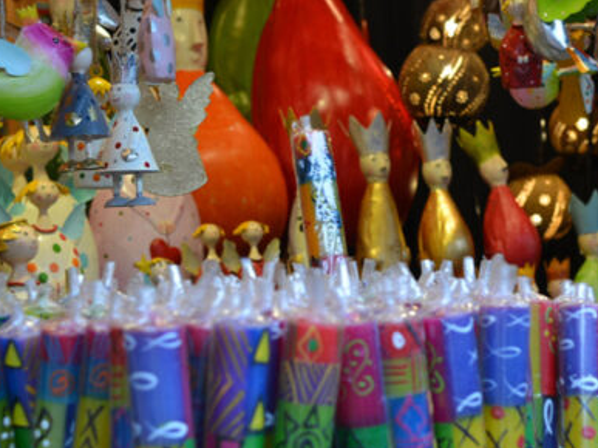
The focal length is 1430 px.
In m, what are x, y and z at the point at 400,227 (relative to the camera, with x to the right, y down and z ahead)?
(0.25, 0.01, 3.44)

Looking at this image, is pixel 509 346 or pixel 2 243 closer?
pixel 509 346

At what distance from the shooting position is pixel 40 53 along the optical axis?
3.99 feet

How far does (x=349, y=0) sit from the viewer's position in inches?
166

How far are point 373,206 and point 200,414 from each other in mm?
2591

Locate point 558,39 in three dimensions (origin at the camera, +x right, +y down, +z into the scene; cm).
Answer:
(33, -24, 181)

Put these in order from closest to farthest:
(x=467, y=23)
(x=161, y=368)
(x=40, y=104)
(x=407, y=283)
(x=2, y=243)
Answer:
(x=161, y=368) → (x=407, y=283) → (x=40, y=104) → (x=2, y=243) → (x=467, y=23)

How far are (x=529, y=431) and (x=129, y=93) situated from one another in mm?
714

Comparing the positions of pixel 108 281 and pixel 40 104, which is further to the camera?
pixel 40 104

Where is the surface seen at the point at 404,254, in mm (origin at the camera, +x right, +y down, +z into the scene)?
(238, 67, 3247)

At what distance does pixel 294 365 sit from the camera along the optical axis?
76 centimetres

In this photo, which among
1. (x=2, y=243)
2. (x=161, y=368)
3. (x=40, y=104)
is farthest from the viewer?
(x=2, y=243)

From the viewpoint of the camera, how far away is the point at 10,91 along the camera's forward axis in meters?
1.18

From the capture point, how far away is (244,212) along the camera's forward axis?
11.1 feet

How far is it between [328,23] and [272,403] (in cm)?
284

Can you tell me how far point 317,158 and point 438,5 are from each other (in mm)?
456

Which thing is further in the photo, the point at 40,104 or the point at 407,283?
the point at 40,104

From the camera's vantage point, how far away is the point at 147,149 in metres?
1.45

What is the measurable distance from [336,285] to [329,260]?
0.85ft

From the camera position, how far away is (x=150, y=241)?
3.13 metres

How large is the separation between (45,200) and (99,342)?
189 cm

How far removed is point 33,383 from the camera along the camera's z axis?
0.81m

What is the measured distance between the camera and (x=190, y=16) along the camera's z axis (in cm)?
350
